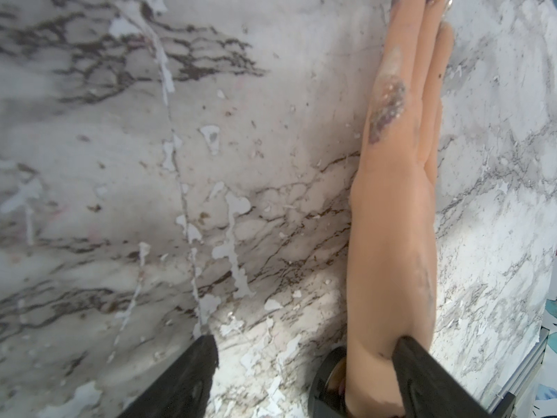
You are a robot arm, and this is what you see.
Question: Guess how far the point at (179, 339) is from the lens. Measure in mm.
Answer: Somewhere near 96 mm.

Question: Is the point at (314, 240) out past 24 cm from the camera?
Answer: no

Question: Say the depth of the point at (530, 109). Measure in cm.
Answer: I'd say 22.4 cm.

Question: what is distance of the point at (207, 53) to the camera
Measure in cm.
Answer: About 8.5 cm.

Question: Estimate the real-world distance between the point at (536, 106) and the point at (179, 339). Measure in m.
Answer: Estimated: 0.382 m.

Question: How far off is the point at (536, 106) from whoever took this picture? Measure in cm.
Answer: Roughly 23.0 cm.

